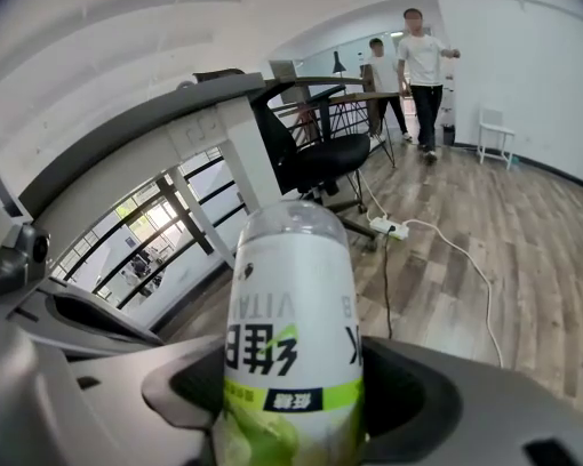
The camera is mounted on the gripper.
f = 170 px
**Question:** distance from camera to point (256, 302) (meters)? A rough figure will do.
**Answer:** 0.06 m

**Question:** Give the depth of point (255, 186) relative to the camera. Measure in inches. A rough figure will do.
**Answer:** 10 in

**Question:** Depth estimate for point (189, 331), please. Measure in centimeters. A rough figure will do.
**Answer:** 79 cm

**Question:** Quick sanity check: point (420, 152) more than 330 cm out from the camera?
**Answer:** nope

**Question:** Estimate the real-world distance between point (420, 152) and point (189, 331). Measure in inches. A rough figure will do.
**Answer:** 117 in

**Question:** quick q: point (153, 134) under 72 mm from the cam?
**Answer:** nope

